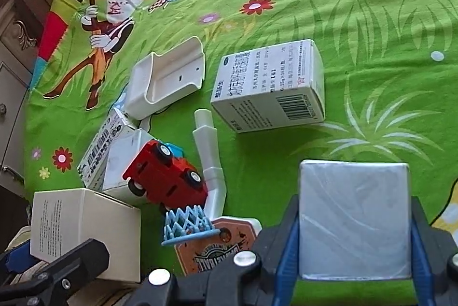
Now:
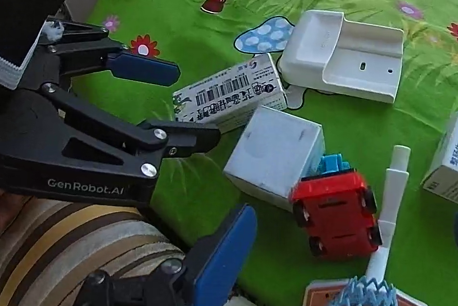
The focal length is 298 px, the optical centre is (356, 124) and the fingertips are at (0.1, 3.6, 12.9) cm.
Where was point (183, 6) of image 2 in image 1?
[73, 115]
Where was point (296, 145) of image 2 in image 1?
[130, 149]
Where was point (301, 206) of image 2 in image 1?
[132, 181]
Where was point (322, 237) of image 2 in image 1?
[161, 199]
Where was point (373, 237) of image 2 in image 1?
[190, 182]
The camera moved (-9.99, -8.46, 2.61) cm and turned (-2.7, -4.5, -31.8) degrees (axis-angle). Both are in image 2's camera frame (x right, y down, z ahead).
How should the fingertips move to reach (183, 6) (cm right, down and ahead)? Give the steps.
Same point in image 1: (73, 115)
Lens distortion: too large to triangulate
Depth ~ 23.4 cm
Right of the camera ~ -16.6 cm
Down from the camera ~ -11.3 cm
From the fingertips = (right, down, depth) - fingertips = (-16.6, -11.3, 23.4) - (0.1, 3.6, 12.9) = (-16.7, -14.9, 10.5) cm
Would the fingertips close on that exact spot? no
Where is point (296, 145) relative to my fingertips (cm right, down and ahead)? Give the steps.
Same point in image 1: (130, 149)
Lens distortion: too large to triangulate
Depth ~ 15.1 cm
Right of the camera = (x - centre x) * depth / focal length = (296 - 356) * 15.1 / 298 = -3.0 cm
Down from the camera = (y - centre y) * depth / focal length = (145 - 124) * 15.1 / 298 = 1.1 cm
From the fingertips = (right, down, depth) - fingertips = (-3.0, 1.1, 15.1) - (0.1, 3.6, 12.9) = (-3.1, -2.5, 2.2) cm
Would the fingertips close on that exact spot? no
